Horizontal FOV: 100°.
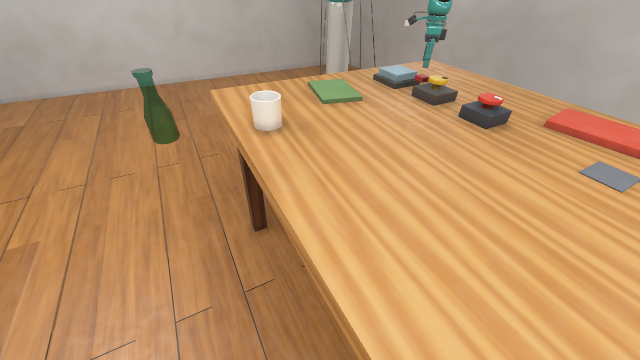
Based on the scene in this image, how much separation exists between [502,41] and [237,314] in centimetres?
279.8

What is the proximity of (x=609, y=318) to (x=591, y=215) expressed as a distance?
25.8 centimetres

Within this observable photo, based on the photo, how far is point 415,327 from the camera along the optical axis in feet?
1.224

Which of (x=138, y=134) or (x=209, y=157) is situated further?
(x=138, y=134)

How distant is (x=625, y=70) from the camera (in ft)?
5.583

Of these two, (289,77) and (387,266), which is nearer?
(387,266)

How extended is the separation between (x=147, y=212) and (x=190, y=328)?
80.2 cm

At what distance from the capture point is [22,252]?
1321 millimetres

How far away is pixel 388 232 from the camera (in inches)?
20.05

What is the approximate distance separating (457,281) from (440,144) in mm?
458

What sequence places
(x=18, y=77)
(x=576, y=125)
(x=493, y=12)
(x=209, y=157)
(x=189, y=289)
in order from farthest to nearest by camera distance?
(x=18, y=77) → (x=493, y=12) → (x=209, y=157) → (x=189, y=289) → (x=576, y=125)

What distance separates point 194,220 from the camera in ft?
4.980

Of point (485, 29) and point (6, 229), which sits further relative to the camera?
point (485, 29)

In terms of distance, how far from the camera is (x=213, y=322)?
3.552 feet

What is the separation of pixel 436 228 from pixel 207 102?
2891mm

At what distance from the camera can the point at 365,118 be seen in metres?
0.908

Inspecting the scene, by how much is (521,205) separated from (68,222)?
6.695 feet

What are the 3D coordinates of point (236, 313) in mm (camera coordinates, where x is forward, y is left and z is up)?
(1113, 346, -553)

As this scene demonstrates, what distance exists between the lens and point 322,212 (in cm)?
54.7

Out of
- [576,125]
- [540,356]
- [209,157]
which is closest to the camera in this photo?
[540,356]

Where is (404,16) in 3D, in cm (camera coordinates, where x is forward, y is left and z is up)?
(307.0, -96.5, 186.7)

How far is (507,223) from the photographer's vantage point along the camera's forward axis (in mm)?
536

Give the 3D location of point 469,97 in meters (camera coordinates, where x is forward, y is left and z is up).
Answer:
(1.092, -0.608, 0.335)
